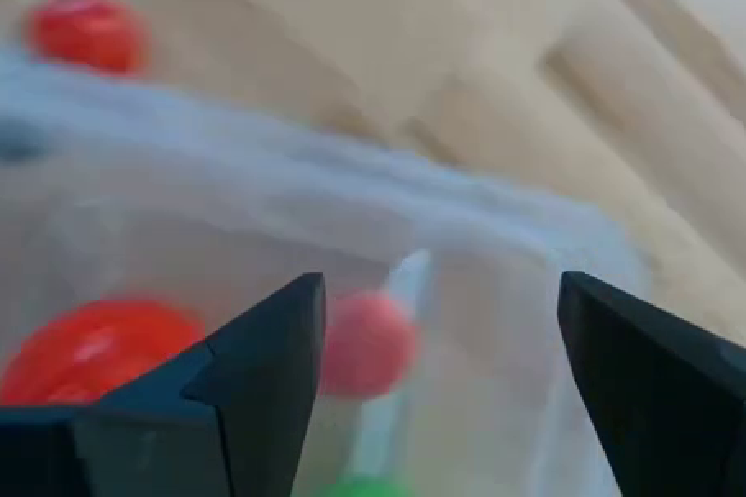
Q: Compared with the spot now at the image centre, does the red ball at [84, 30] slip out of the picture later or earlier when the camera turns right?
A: earlier
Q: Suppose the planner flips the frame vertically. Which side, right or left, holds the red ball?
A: left
